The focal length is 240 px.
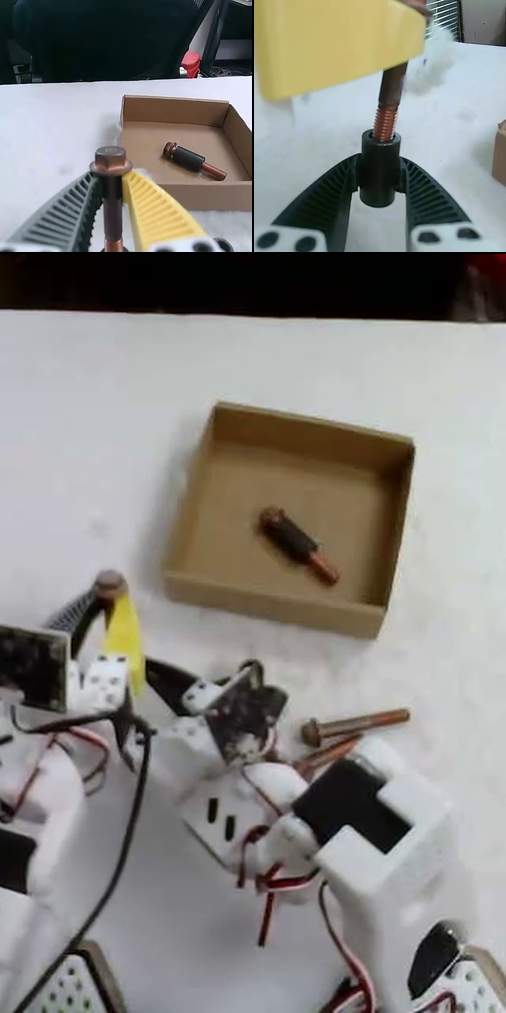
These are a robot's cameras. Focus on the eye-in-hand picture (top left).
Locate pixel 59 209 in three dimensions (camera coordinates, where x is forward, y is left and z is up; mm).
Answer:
(91, 26, -32)

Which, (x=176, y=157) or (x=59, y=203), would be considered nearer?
(x=59, y=203)

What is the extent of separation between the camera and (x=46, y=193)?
24.4 centimetres

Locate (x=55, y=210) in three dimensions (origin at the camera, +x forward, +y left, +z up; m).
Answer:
(0.090, 0.027, -0.032)

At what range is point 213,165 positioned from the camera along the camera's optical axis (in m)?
0.277

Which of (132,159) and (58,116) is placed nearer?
(132,159)

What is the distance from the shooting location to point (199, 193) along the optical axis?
8.58 inches

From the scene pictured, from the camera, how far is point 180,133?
1.065 ft

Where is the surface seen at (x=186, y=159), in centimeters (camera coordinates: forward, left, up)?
(27.5, -6.9, -3.8)

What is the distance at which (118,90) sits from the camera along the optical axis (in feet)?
1.381

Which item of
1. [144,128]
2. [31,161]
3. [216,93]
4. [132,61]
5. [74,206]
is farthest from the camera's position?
[132,61]

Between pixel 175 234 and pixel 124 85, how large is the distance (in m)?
0.374

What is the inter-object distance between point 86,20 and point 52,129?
11.68 inches

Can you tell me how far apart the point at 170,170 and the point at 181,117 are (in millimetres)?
102

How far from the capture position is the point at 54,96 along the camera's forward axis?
402mm

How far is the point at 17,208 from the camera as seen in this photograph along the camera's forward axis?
0.752ft

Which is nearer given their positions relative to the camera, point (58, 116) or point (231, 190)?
point (231, 190)

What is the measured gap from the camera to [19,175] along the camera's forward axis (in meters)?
0.262

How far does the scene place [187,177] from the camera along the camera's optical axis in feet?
0.864

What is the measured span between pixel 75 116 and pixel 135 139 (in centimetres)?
10.6

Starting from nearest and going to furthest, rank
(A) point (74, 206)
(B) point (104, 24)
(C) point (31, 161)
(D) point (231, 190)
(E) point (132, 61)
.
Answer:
(A) point (74, 206) → (D) point (231, 190) → (C) point (31, 161) → (B) point (104, 24) → (E) point (132, 61)

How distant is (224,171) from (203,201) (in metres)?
0.063
